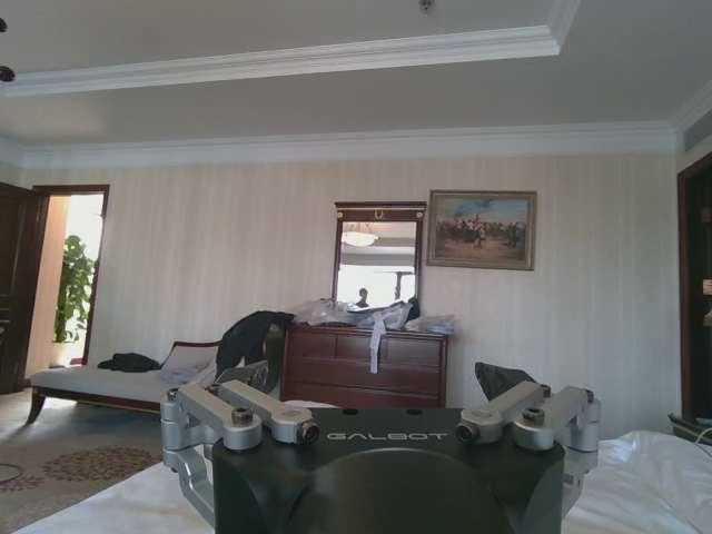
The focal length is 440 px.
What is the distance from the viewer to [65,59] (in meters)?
3.016

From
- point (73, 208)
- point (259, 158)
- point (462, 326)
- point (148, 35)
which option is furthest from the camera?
point (73, 208)

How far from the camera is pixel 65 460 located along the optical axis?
8.400 feet

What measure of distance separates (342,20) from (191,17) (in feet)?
2.837

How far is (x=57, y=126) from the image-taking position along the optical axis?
3.863m

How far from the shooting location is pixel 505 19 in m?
2.390

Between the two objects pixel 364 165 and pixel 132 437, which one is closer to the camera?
pixel 132 437

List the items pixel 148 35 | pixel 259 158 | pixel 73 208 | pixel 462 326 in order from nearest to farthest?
pixel 148 35 < pixel 462 326 < pixel 259 158 < pixel 73 208

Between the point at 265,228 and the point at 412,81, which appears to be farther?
the point at 265,228

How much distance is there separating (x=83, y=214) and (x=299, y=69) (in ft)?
11.392

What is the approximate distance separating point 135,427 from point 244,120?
2552 mm

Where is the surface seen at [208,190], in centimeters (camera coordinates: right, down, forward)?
(-130.4, -73.2, 399.7)

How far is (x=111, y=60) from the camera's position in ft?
9.821

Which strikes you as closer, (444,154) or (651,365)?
(651,365)

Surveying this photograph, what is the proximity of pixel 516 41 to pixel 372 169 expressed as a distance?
148.4 cm

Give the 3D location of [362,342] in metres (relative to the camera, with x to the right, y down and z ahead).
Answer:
(0.079, 0.497, 3.023)

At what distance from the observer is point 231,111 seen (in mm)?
3400

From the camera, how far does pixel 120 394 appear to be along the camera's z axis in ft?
10.122

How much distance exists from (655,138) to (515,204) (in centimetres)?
109.3

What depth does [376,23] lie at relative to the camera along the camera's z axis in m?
2.471

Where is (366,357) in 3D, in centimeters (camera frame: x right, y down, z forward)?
(10.9, 60.0, 300.0)

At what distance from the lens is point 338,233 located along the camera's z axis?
3598 millimetres

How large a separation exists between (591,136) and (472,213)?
1.054 meters
